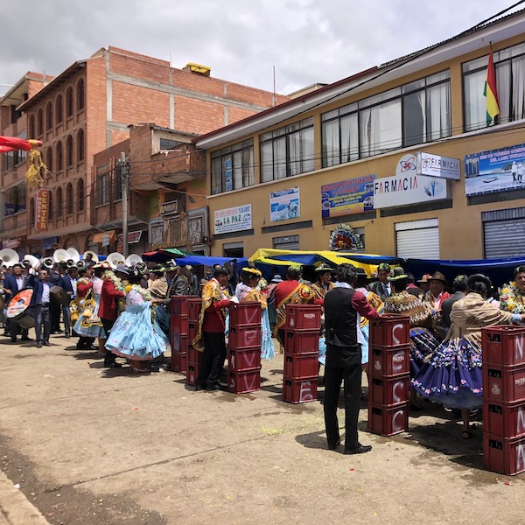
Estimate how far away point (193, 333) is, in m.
8.578
